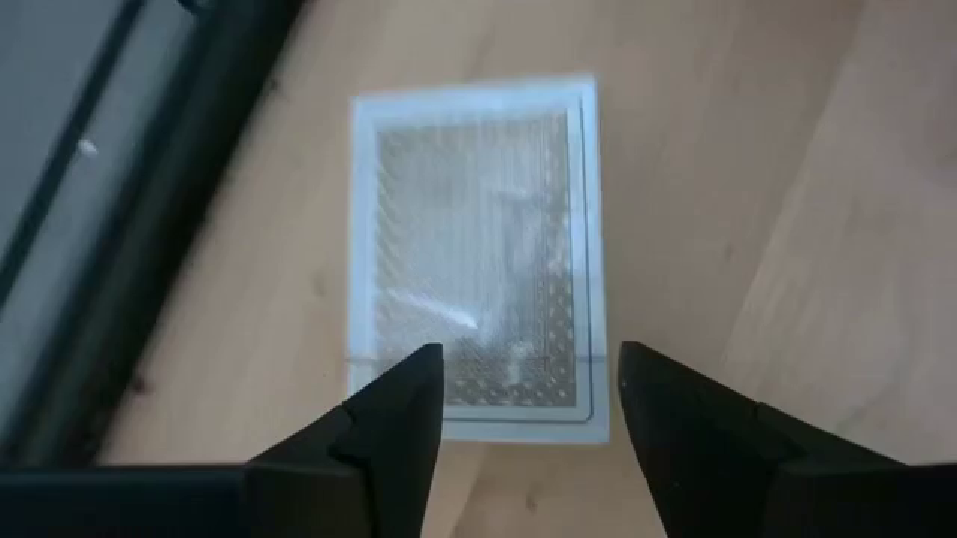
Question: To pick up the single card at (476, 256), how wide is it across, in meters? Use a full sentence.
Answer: A grasp on the single card at (476, 256) requires a jaw opening of about 0.073 meters.

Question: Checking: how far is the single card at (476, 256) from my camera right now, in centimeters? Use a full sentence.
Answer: In this image, the depth of the single card at (476, 256) is roughly 13.3 centimeters.

